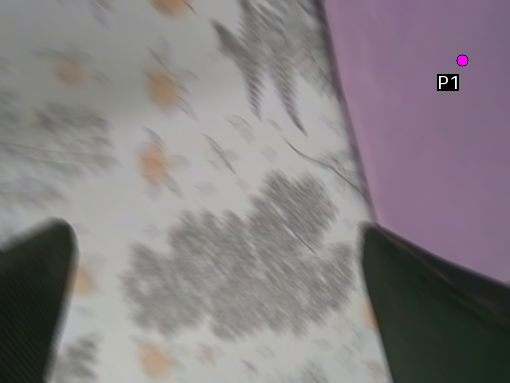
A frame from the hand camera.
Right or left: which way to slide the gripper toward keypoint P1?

Right.

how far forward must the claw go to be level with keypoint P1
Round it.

Approx. 6 inches.

